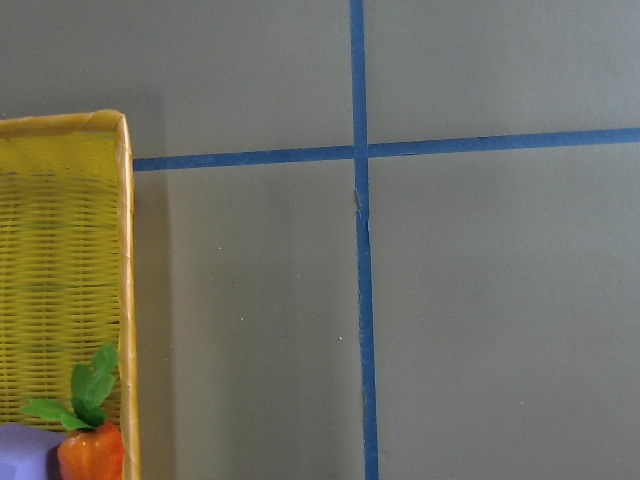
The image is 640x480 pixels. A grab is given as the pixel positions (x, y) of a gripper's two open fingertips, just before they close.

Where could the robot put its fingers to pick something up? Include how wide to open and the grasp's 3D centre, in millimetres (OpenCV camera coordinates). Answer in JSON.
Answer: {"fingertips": [[58, 431], [83, 377]], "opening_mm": 44, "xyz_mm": [-179, 119, 330]}

